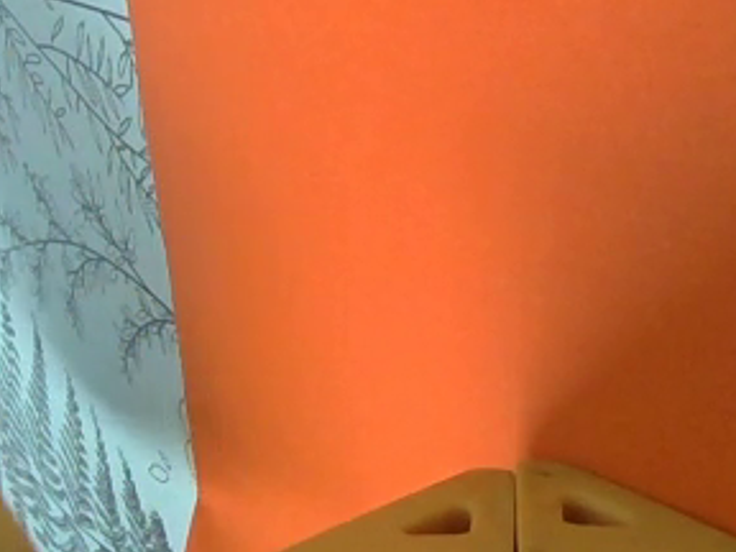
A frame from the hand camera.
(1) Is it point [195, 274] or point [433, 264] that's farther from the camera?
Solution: point [195, 274]
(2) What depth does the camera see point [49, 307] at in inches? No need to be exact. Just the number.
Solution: 9
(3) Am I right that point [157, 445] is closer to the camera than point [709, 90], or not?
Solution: no
